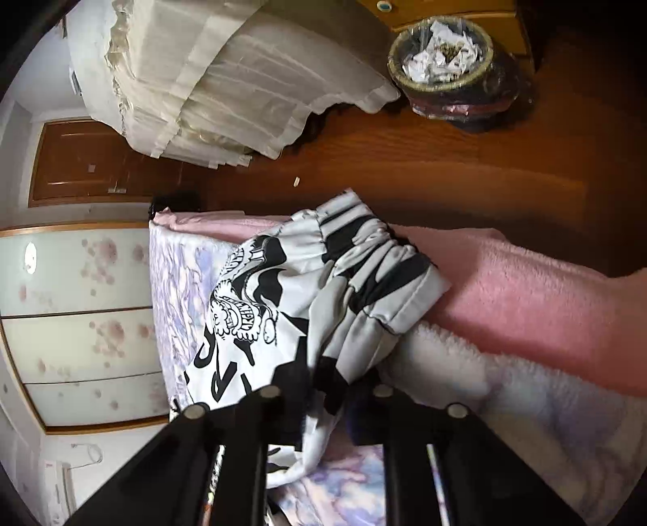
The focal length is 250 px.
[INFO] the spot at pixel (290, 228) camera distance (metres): 0.14
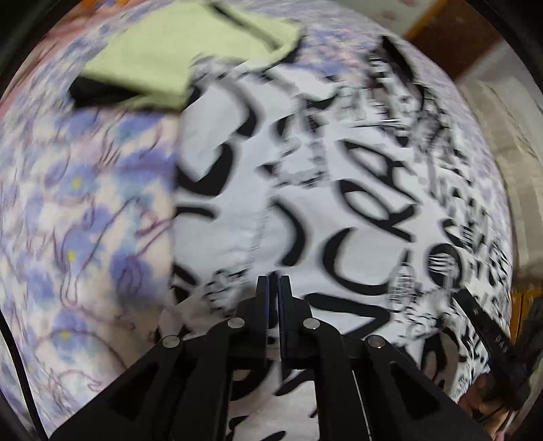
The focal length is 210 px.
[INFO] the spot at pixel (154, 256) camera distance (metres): 0.13
